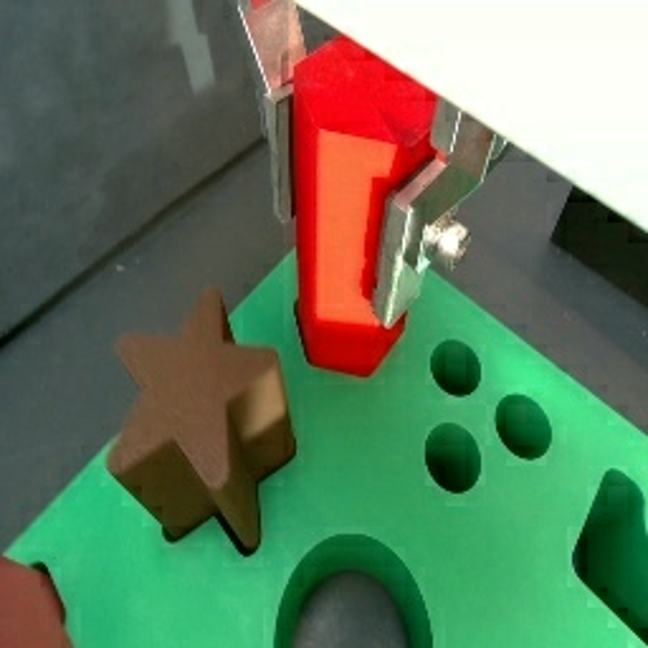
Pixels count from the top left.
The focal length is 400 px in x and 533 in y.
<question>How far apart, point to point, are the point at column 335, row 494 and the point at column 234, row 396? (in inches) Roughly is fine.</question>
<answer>Best guess: 2 in.</answer>
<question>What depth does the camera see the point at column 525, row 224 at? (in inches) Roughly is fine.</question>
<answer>About 11 in.</answer>
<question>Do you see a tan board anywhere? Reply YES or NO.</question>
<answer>NO</answer>
